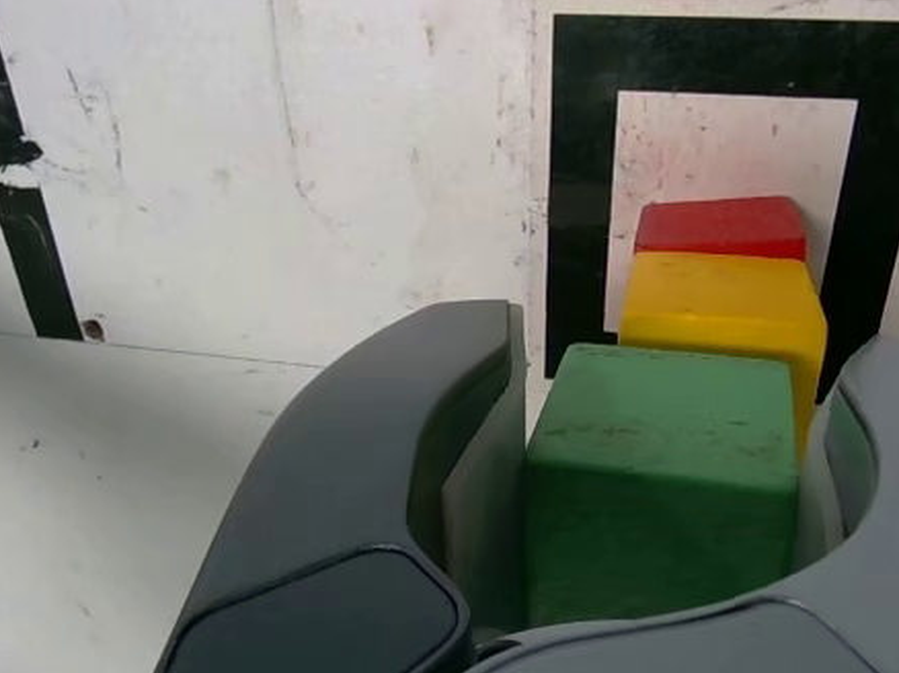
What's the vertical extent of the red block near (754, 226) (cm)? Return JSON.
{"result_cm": 3.8}
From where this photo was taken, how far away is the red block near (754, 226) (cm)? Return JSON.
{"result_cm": 19.6}
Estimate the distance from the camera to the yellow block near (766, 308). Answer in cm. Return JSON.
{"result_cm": 15.5}
